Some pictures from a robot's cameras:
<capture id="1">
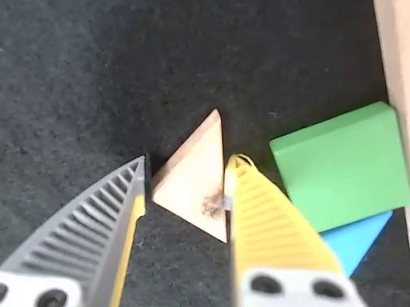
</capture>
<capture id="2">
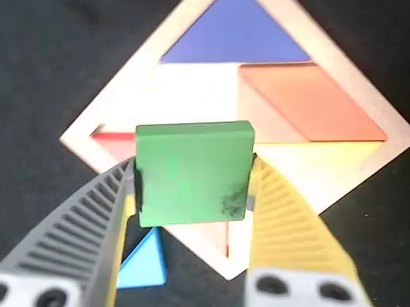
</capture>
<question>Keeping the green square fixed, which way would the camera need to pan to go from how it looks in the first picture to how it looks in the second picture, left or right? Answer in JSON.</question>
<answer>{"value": "right"}</answer>
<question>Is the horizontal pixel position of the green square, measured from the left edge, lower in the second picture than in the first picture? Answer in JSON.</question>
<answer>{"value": "yes"}</answer>
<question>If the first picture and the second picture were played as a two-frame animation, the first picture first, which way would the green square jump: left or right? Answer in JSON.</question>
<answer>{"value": "left"}</answer>
